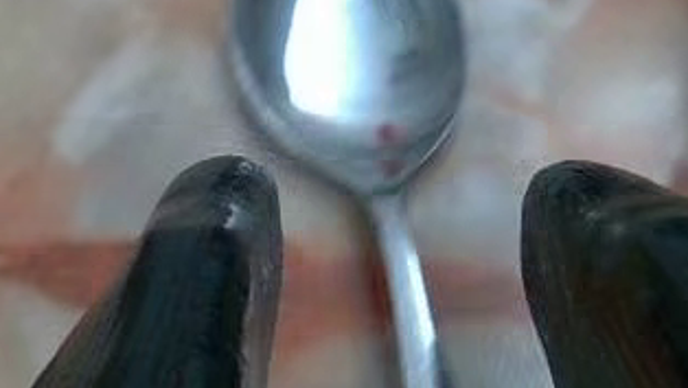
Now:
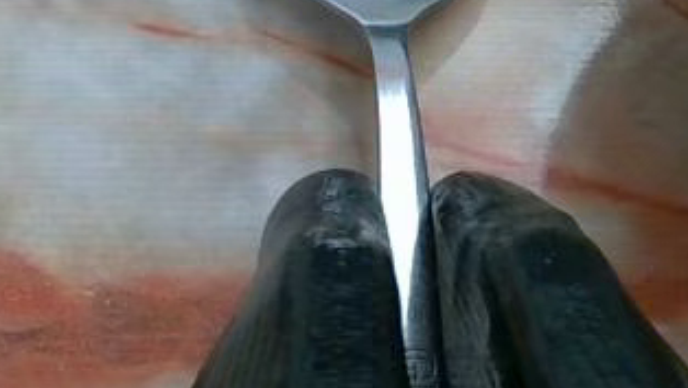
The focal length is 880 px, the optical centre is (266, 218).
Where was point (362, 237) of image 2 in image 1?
on the gripper
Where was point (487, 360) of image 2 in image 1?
on the gripper
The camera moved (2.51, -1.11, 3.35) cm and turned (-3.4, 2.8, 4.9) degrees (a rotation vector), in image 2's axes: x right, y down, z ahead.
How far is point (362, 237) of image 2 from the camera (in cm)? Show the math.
Match in image 1: it moves with the camera, so can't triangulate
Depth ≈ 8.9 cm
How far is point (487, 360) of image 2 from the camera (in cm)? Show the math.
Match in image 1: it moves with the camera, so can't triangulate
Depth ≈ 7.6 cm
